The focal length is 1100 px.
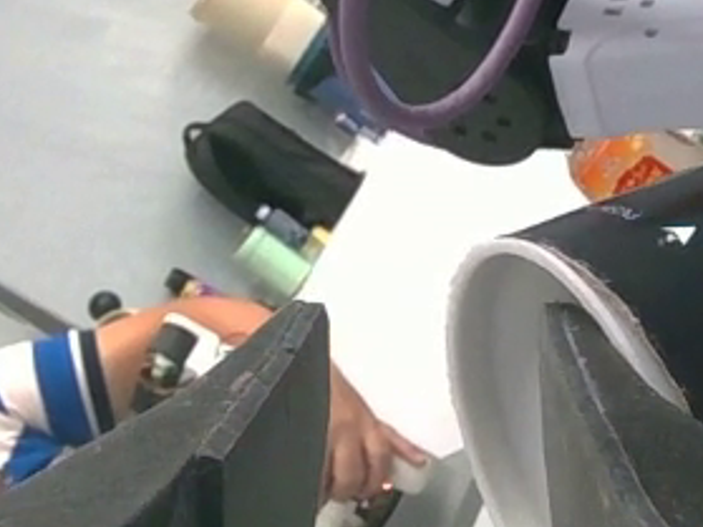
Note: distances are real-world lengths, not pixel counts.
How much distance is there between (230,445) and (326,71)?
2960mm

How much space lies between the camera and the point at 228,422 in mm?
100

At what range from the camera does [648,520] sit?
74 millimetres

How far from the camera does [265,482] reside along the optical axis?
0.347 ft

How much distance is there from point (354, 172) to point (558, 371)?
2.748 m

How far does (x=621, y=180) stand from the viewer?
33.63 inches

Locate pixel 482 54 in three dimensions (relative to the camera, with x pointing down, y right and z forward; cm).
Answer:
(-8.9, 5.6, 45.7)

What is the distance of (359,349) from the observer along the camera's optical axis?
2479 mm

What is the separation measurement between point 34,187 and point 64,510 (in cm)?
290.1

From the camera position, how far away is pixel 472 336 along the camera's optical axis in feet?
0.537

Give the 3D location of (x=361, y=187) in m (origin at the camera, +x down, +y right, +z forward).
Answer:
(-0.193, 0.032, 2.763)

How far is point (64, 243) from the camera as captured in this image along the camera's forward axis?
2.837 metres

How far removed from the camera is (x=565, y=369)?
0.368 feet

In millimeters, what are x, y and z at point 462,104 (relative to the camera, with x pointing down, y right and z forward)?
(-66, 47, 451)

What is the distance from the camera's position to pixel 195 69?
3.140m

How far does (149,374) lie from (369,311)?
1469 millimetres
